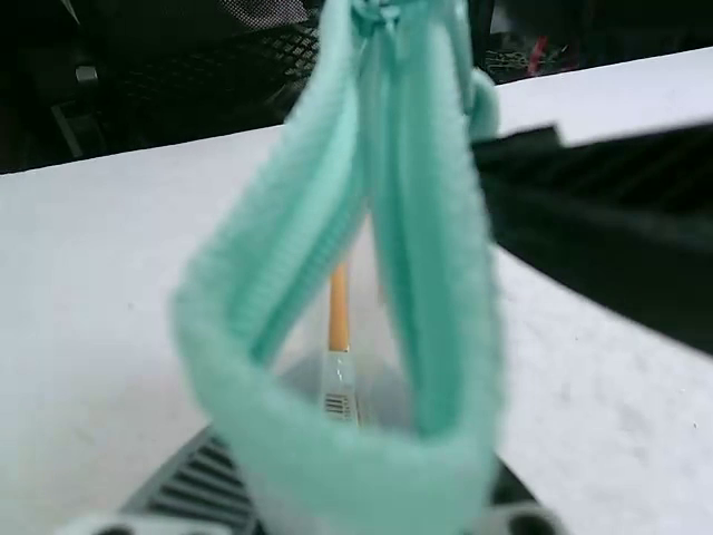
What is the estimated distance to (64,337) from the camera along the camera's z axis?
1.036 ft

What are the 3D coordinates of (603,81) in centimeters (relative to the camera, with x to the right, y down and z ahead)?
(26.8, -20.5, 55.5)

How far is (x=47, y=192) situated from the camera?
1.397ft

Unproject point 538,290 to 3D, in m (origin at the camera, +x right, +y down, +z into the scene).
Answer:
(0.119, 0.015, 0.335)

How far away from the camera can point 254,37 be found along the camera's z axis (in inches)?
26.15

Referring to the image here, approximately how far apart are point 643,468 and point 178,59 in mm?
641

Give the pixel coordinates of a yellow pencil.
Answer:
(339, 318)

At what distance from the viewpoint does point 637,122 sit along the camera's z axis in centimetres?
48.9

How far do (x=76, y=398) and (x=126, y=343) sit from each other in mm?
41

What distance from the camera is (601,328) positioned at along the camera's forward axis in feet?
1.018

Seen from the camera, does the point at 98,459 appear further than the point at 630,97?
No

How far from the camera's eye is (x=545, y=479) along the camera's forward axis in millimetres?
245

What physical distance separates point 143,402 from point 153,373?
19 mm

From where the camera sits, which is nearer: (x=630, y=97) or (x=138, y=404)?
(x=138, y=404)

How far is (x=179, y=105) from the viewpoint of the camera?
664mm

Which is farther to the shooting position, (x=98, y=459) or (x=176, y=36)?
(x=176, y=36)

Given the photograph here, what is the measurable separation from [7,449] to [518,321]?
29.5cm

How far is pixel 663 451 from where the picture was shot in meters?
0.253
